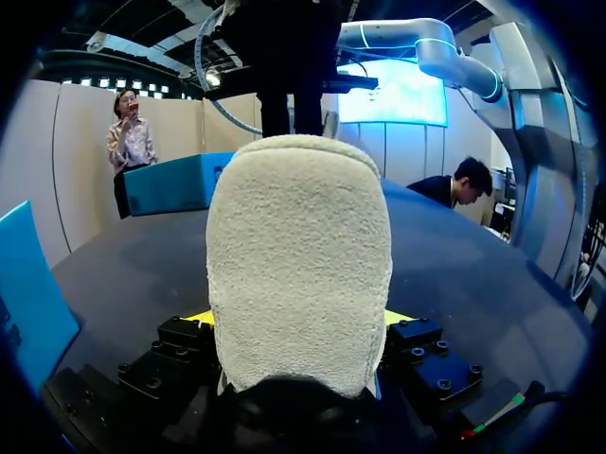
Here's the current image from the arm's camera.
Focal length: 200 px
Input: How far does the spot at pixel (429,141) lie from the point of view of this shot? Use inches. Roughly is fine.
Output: 74
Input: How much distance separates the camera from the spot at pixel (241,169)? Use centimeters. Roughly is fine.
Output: 5
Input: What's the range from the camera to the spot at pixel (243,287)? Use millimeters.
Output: 52
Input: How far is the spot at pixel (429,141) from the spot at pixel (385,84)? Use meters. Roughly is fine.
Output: 1.02
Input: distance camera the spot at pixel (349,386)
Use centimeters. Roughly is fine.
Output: 5
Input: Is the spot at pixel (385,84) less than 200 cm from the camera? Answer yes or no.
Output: yes
